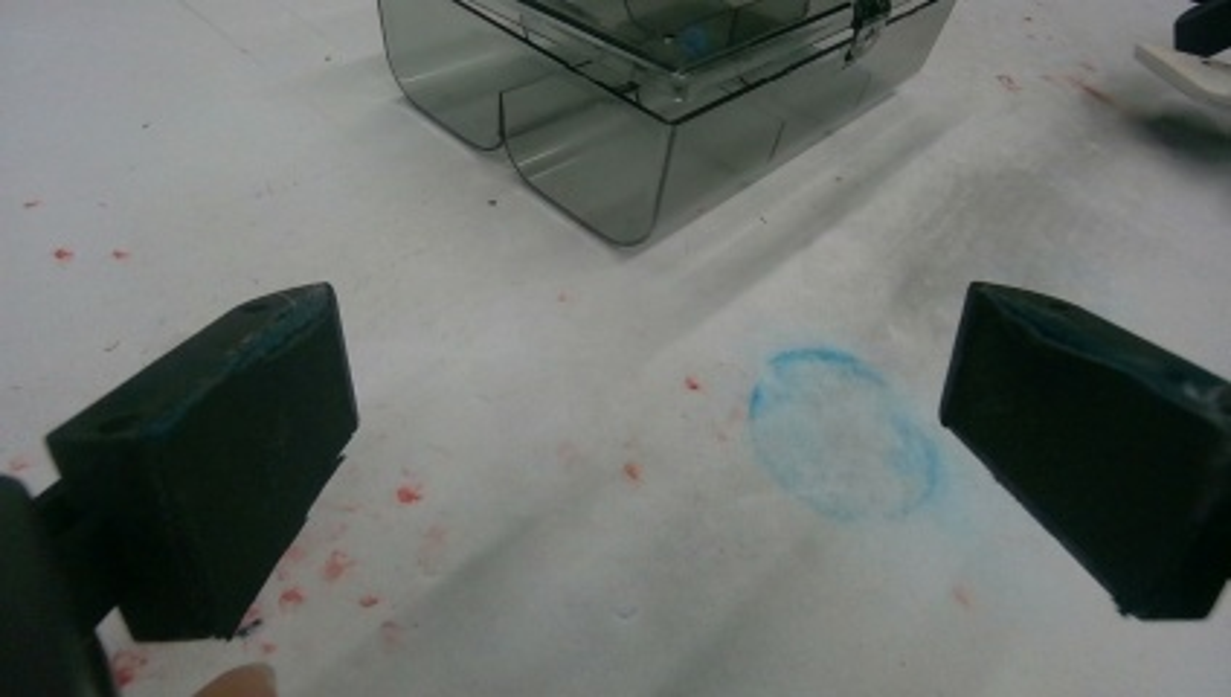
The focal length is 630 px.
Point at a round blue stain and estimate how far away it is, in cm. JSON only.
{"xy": [843, 448], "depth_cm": 14.8}
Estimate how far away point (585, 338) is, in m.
0.159
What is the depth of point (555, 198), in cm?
19.3
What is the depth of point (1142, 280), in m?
0.209
